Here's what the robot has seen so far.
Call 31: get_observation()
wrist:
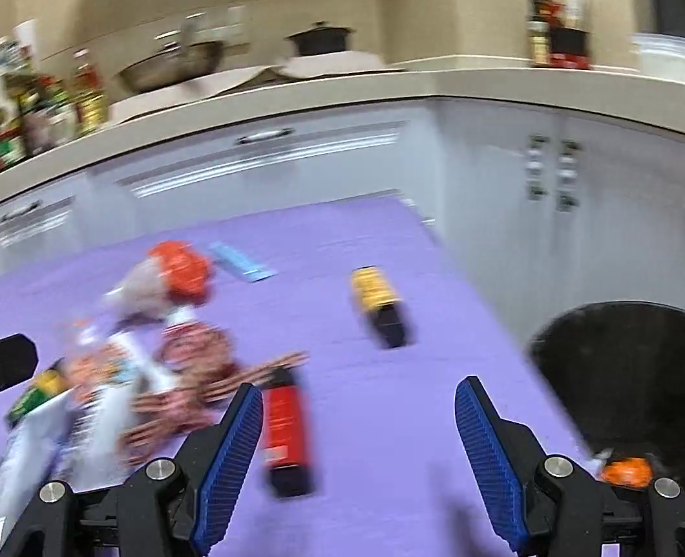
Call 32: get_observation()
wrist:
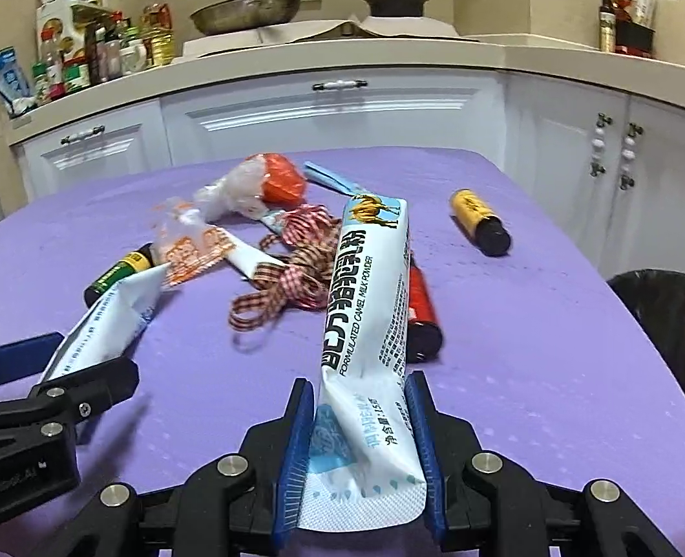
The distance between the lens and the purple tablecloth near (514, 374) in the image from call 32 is 6.4 inches.
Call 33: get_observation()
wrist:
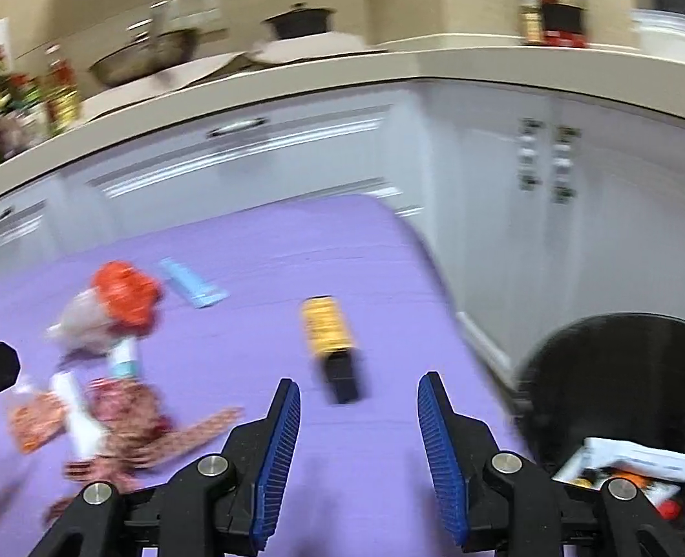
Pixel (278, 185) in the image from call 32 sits 12.9 inches from the camera.
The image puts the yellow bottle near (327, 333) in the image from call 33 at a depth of 8.5 inches.
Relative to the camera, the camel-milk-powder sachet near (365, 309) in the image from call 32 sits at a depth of 4.8 inches.
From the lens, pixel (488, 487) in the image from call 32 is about 2.6 inches away.
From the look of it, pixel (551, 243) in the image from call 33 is 22.9 inches from the camera.
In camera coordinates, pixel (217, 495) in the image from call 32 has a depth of 2.6 inches.
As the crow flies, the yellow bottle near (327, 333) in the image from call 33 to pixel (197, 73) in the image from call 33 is 28.9 inches.
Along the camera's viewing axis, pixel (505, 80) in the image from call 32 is 32.6 inches out.
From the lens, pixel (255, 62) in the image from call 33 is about 28.4 inches away.
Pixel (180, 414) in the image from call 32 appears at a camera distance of 6.2 inches.
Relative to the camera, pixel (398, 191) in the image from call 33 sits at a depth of 36.2 inches.
